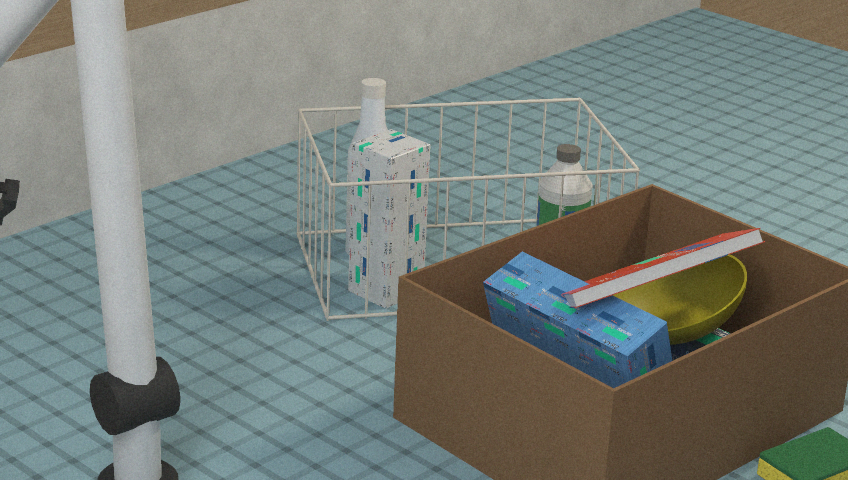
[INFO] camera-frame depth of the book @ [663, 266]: 1.8 m
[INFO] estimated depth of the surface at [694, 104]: 2.8 m
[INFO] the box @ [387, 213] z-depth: 2.0 m
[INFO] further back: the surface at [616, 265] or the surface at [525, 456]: the surface at [616, 265]
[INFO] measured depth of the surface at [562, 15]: 3.0 m
